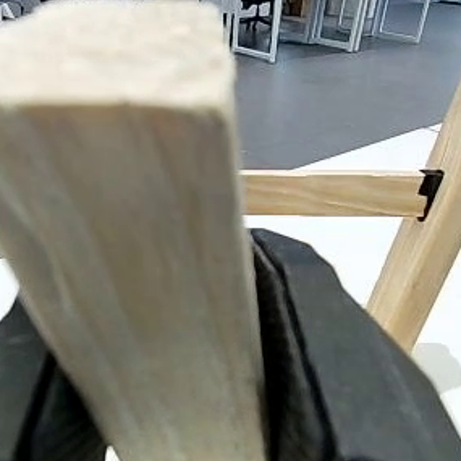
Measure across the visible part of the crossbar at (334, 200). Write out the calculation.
True span ≈ 1.9 cm
Endpoints: (334, 216), (335, 172)
Apparent span = √((335 − 334)² + (216 − 172)²) = 44 px
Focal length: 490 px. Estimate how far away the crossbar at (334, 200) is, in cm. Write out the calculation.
Depth = focal length × true span ÷ apparent span = 490 × 1.9 ÷ 44 = 21.2 cm
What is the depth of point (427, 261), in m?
0.22
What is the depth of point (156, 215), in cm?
5.5
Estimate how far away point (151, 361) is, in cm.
6.3
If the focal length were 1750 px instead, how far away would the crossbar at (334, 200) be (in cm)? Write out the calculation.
Depth = focal length × true span ÷ apparent span = 1750 × 1.9 ÷ 44 = 75.6 cm
